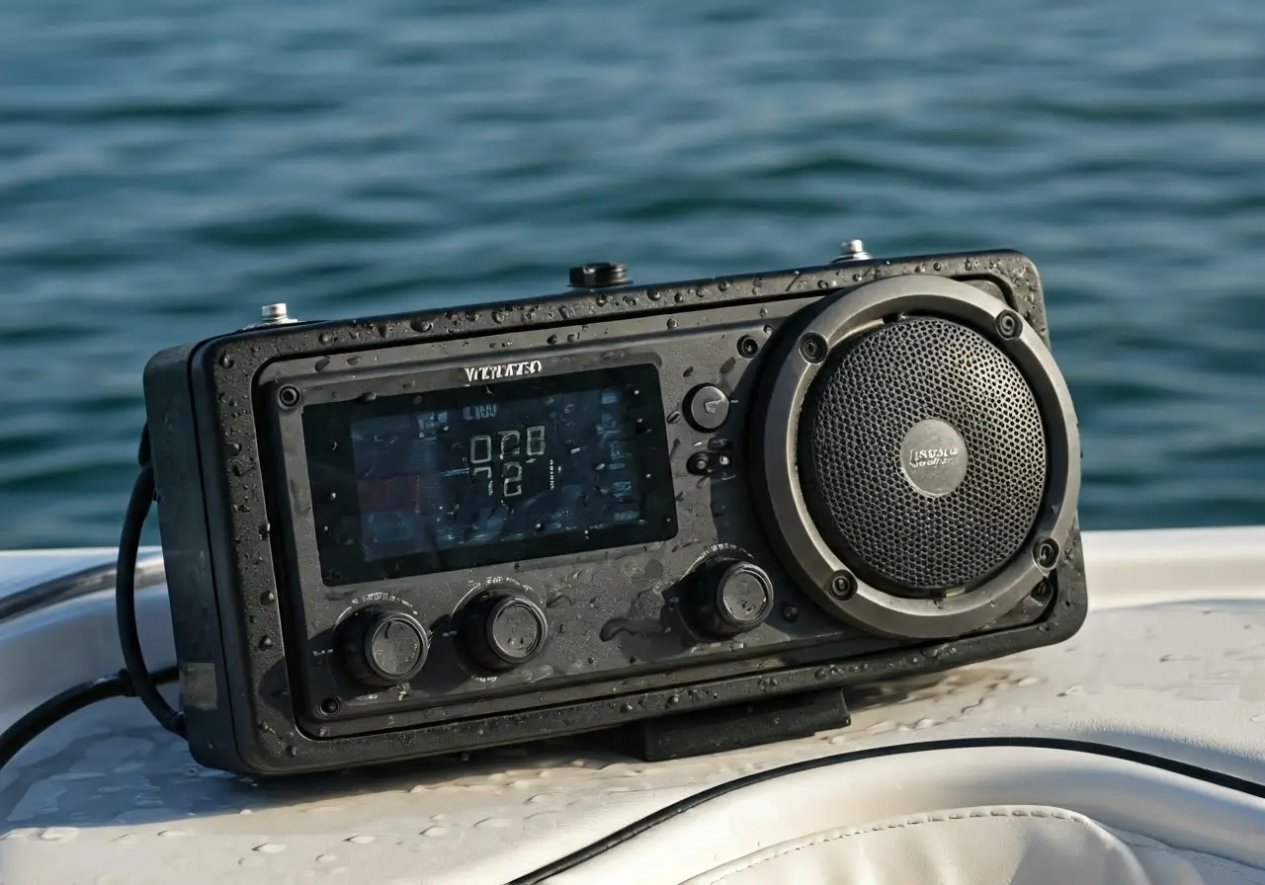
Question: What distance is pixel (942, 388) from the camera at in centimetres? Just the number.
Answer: 78.7

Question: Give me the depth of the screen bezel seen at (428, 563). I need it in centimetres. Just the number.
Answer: 75.6

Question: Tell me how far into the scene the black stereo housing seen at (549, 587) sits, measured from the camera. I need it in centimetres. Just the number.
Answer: 76.6

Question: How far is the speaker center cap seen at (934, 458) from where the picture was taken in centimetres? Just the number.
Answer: 78.6

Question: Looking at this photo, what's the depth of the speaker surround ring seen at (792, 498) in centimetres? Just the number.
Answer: 77.6

